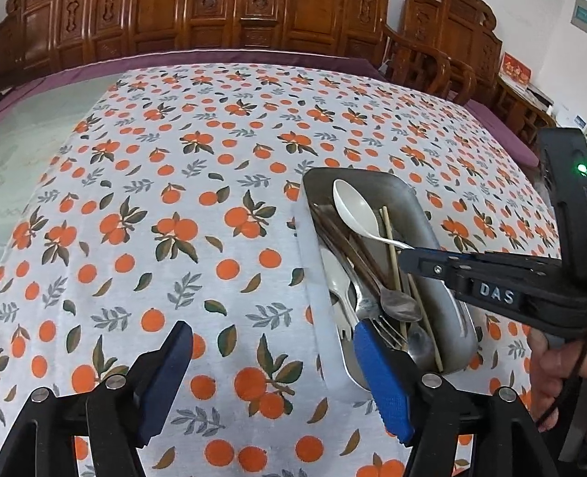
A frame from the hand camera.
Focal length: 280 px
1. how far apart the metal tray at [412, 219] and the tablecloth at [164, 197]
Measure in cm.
27.2
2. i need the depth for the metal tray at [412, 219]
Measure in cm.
28.5
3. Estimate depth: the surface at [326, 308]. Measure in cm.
19.5
